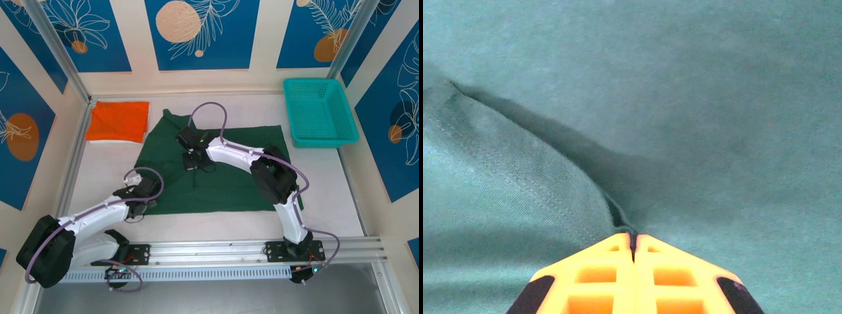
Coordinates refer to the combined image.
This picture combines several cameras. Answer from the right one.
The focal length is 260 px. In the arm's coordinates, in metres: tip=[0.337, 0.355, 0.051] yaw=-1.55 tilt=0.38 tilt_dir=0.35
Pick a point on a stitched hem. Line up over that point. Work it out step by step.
Stitched hem: at (522, 189)
Going straight down, the gripper lands at: (643, 217)
Gap right in the image ≈ -0.053 m
Gap up in the image ≈ 0.017 m
Image right, in the arm's axes = (cos(yaw), sin(yaw)) = (cos(-1.55), sin(-1.55)) = (0.021, -1.000)
Image up, in the arm's axes = (-sin(yaw), cos(yaw)) = (1.000, 0.021)
Move = gap right · image right + gap up · image up = -0.053 · (0.021, -1.000) + 0.017 · (1.000, 0.021) = (0.016, 0.053) m
Goal = tip + move = (0.337, 0.355) + (0.016, 0.053) = (0.353, 0.408) m
Length of the move = √(0.016² + 0.053²) = 0.055 m
Lined up already (within 0.02 m)? 0.055 ≥ 0.02, so no
